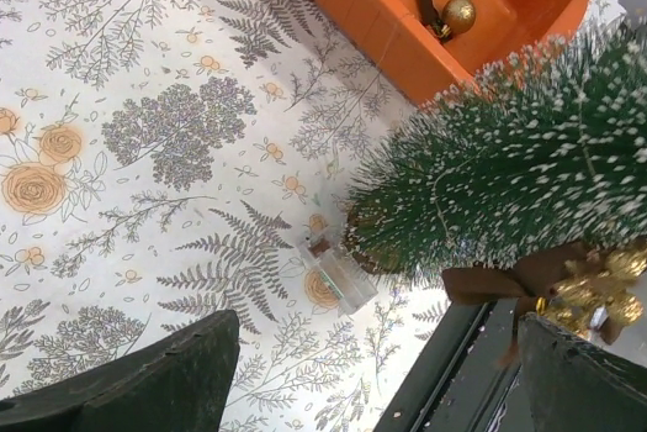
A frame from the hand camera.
1. Left or right: which direction should I push the tree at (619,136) to widen its gap from the photo's centre line?
right
2. Suppose both were swapped for identical balls at the same spots. Which ball would appear larger, the tree or the gold ball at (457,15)?
the tree
3. If the true camera distance of the gold ball were mistakenly recorded as the distance of the tree, would the recorded value for the tree be too low or too high?
too high
